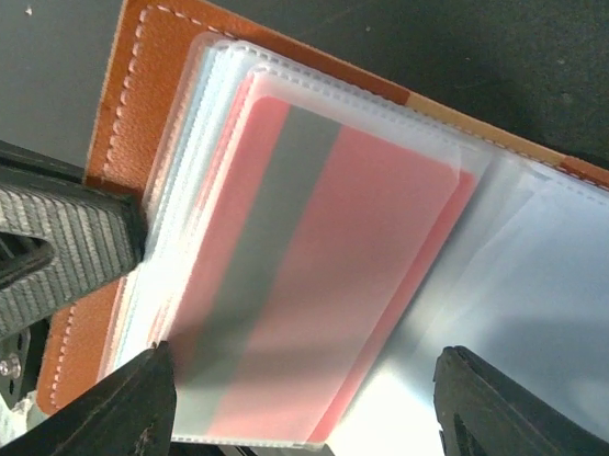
- What depth does the camera see the point at column 576, row 276 at (metres)? Answer in a sentence.
- As far as I can tell, the point at column 576, row 276 is 0.086 m from the camera.
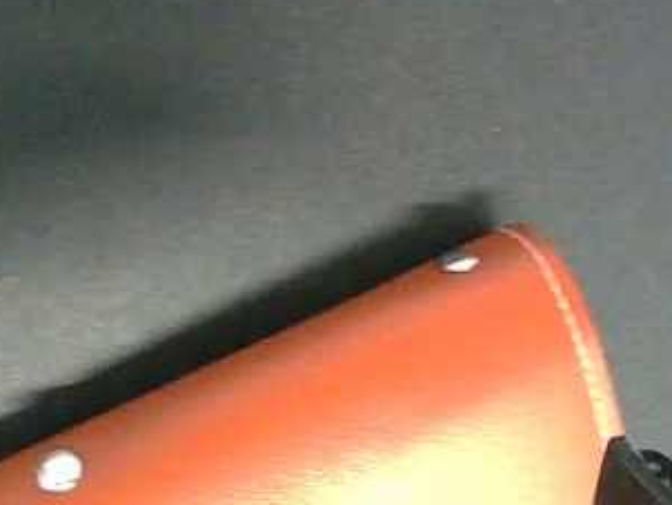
- What depth does the camera see the point at column 223, row 412 at (metres)? Answer in a sentence.
- As far as I can tell, the point at column 223, row 412 is 0.132 m from the camera.
